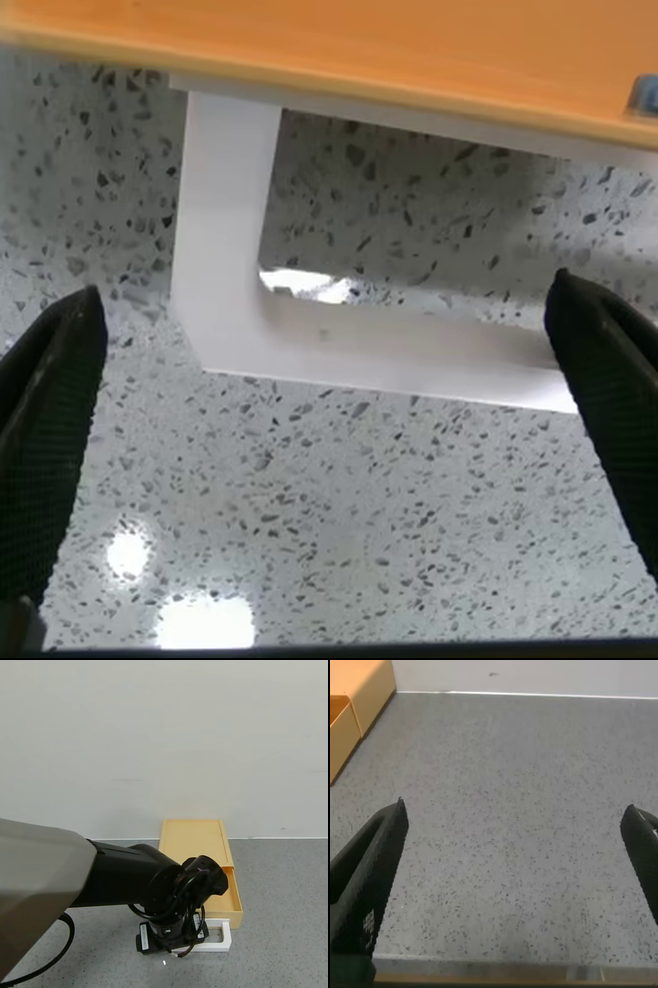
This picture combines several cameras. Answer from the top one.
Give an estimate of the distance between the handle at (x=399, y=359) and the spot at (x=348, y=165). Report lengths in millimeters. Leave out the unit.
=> 45
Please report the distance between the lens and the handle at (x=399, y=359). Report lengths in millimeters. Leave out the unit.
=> 124
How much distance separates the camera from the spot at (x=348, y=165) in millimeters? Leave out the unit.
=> 133
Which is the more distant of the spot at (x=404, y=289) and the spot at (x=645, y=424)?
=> spot at (x=404, y=289)
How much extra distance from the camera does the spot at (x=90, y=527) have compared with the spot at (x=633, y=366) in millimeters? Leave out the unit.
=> 82
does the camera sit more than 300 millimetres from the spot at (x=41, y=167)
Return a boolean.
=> false
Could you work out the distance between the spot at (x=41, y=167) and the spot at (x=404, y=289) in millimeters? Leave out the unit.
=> 90
